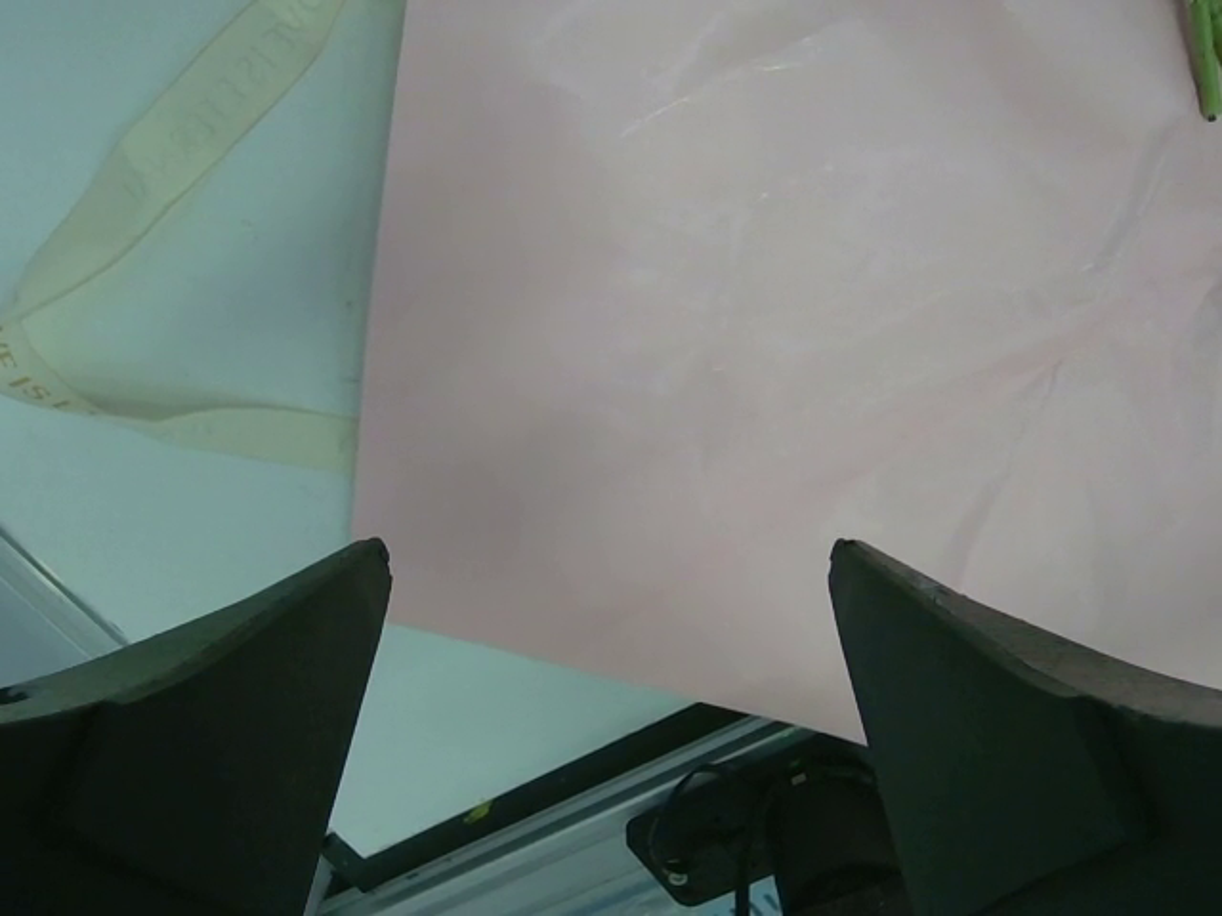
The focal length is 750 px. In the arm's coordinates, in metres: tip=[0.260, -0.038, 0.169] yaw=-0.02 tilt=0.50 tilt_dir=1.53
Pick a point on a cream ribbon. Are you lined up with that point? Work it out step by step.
Cream ribbon: pixel (235, 81)
Spot straight below the gripper: (607, 365)
Offset right in the image ≈ -0.125 m
Offset up in the image ≈ 0.100 m
Image right, in the arm's axes = (cos(yaw), sin(yaw)) = (cos(-0.02), sin(-0.02)) = (1.000, -0.020)
Image up, in the arm's axes = (-sin(yaw), cos(yaw)) = (0.020, 1.000)
Move = offset right × image right + offset up × image up = -0.125 × (1.000, -0.020) + 0.100 × (0.020, 1.000) = (-0.123, 0.103) m
Target = tip + move = (0.260, -0.038) + (-0.123, 0.103) = (0.137, 0.065) m
Length of the move = √((-0.123)² + 0.103²) = 0.160 m
Lined up (within 0.02 m)? 0.160 ≥ 0.02, so no
